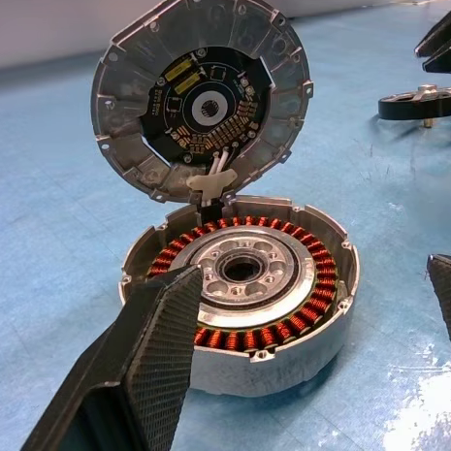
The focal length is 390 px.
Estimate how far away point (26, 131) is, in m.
0.318
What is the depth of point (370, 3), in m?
0.893
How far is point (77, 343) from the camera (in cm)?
15.6
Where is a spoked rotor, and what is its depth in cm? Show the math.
Position in the image: (431, 101)
Edges: (428, 126), (430, 86)
Size in pixels = sqrt((430 - 428)^2 + (126 - 86)^2) = 40 px
Physical size: about 3.3 cm
Depth = focal length * physical size / size in pixels = 390 * 3.3 / 40 = 32.2 cm
